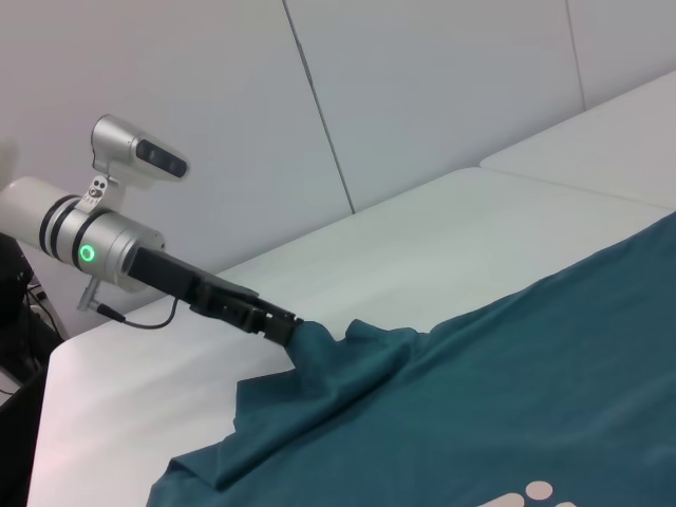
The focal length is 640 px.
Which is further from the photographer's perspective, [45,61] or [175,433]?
[45,61]

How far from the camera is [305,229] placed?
863mm

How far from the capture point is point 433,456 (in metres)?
0.378

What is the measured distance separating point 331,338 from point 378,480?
15.7 centimetres

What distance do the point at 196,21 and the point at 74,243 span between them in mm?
373

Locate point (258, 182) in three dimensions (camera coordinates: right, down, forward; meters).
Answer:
(-0.110, -0.096, 0.823)

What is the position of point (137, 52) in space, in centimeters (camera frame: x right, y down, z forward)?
(-23.2, -23.1, 72.9)

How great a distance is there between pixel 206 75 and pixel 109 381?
36.6 centimetres

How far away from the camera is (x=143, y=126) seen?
0.756 metres

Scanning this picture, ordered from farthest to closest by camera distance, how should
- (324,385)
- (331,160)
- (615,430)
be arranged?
1. (331,160)
2. (324,385)
3. (615,430)

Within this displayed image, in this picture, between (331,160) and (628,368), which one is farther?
(331,160)

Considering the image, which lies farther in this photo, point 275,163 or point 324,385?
point 275,163

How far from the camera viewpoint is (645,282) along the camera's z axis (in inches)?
18.68

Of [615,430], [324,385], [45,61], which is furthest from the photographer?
[45,61]

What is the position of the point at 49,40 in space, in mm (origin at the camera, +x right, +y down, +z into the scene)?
(-317, -233, 696)

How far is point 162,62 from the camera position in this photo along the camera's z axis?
2.433 feet

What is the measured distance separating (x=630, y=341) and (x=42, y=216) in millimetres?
422

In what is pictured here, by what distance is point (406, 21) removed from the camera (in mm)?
818

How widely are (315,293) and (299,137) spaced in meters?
0.246

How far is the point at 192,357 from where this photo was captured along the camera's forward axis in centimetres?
63.0

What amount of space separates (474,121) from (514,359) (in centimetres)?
52.3

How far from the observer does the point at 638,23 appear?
922 mm

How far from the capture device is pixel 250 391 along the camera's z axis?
0.525 m
